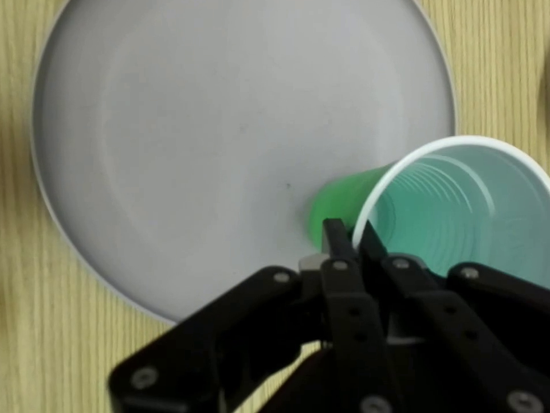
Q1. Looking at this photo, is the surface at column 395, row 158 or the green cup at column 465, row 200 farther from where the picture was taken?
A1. surface at column 395, row 158

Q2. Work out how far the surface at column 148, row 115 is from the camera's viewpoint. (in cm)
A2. 26.6

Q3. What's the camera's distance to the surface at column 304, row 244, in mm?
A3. 280

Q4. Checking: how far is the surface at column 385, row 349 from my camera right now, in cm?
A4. 8.8

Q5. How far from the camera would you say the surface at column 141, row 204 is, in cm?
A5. 26.5

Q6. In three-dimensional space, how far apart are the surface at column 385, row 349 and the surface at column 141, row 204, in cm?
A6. 21.0

